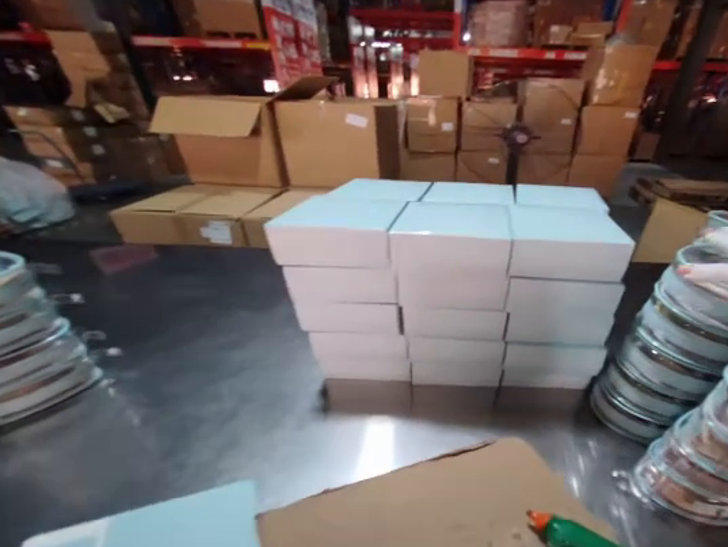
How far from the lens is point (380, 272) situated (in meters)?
0.540

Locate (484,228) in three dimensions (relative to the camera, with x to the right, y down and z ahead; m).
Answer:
(0.142, -0.070, 0.503)

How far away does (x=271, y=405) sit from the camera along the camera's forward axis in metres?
0.646

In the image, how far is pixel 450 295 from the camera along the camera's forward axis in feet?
1.758

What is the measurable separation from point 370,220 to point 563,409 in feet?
1.588

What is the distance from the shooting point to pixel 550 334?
0.536 meters

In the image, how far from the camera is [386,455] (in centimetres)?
55.0

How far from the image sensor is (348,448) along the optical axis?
570 millimetres

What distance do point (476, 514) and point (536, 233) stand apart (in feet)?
1.386

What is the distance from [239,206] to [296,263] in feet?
5.751

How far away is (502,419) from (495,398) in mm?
50

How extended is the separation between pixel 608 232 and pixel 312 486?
0.535m

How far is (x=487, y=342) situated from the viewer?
573 mm

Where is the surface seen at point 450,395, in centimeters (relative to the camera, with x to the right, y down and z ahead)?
(13.8, 26.1, 66.3)

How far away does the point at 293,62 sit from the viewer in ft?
28.551

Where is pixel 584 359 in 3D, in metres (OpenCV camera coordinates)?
(0.310, 0.158, 0.549)

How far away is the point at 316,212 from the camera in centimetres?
59.1
